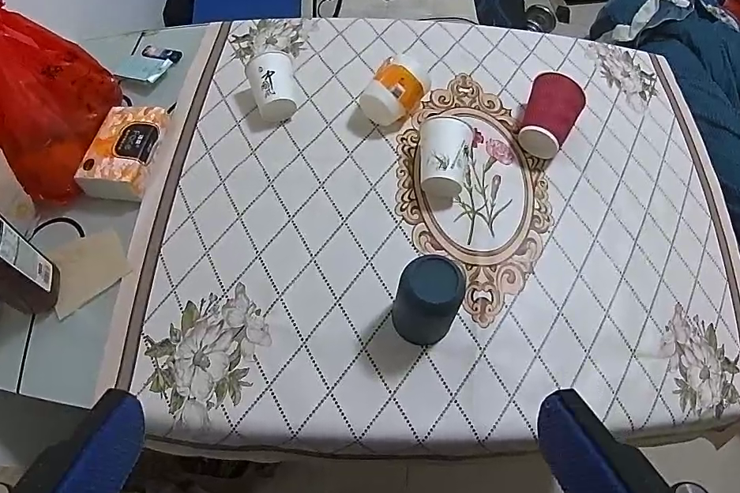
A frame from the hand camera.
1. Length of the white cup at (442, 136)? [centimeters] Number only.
10.9
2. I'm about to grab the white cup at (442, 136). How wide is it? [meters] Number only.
0.064
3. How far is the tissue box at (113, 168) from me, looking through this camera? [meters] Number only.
0.606
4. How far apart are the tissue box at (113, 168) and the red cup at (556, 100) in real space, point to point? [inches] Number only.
24.5
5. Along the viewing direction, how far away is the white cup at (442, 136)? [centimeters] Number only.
59.6
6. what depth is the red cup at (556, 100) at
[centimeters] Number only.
61.4
